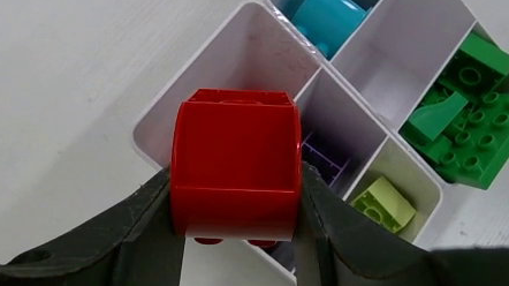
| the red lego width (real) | 0.03 meters. |
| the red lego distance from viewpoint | 0.12 meters. |
